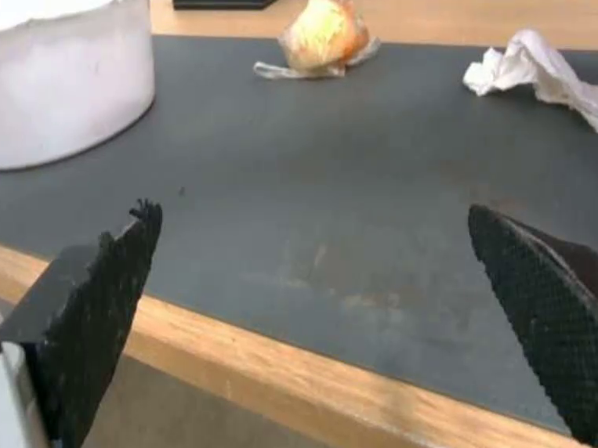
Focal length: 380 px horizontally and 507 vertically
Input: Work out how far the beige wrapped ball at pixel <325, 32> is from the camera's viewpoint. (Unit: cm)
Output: 40.0 cm
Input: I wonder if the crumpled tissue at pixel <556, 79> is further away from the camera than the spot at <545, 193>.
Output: Yes
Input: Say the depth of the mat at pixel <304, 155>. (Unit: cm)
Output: 30.9 cm
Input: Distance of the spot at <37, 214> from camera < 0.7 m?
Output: Yes
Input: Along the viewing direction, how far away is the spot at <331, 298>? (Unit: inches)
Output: 8.1 in
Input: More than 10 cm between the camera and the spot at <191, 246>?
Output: Yes
